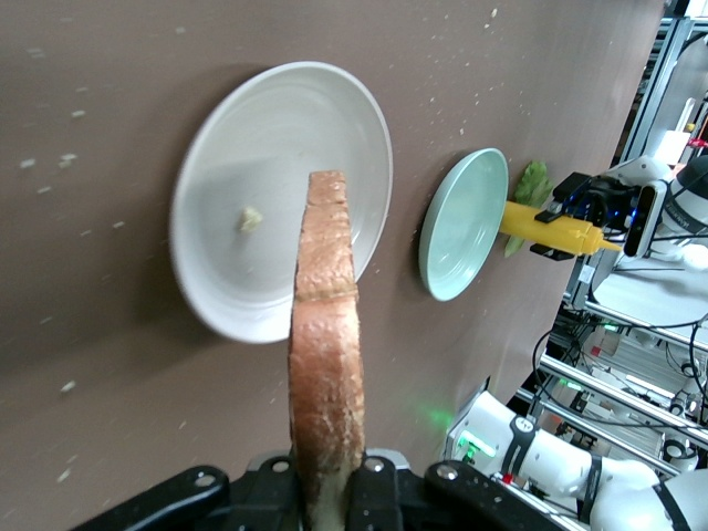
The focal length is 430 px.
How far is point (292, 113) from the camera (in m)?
0.287
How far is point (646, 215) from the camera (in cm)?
57.8
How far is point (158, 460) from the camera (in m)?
0.317
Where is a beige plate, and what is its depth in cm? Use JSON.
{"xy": [276, 133], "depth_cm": 28.4}
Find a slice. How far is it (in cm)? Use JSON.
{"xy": [328, 365], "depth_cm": 9.8}
